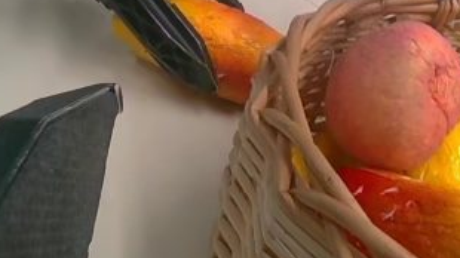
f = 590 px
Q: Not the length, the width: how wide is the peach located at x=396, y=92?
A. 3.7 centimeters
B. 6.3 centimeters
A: B
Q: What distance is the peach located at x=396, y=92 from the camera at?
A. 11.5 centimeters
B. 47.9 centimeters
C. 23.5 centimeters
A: C
